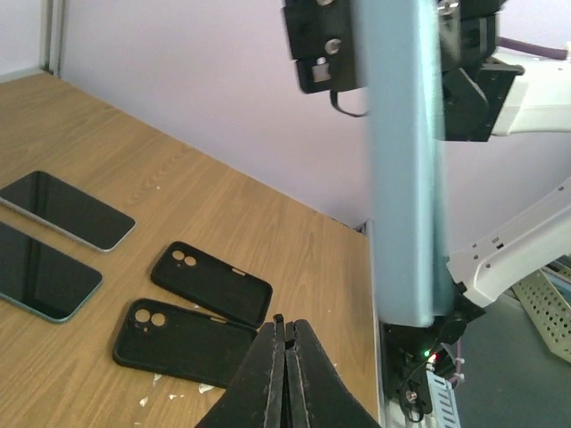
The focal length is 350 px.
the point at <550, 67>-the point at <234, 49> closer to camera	the point at <550, 67>
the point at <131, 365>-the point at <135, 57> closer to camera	the point at <131, 365>
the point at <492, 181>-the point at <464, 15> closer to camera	the point at <464, 15>
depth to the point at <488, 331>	0.664 m
